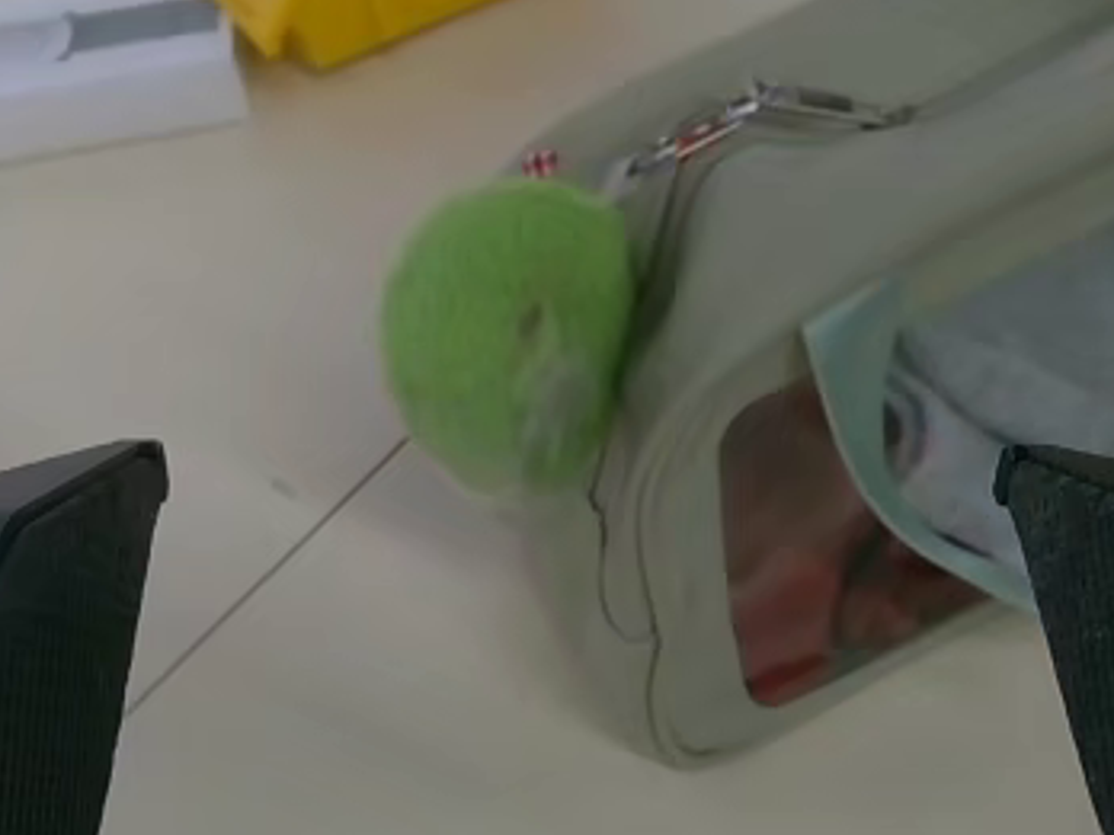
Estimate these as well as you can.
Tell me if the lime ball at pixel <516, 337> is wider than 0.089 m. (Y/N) N.
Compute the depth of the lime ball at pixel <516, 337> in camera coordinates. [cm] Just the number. 21.9
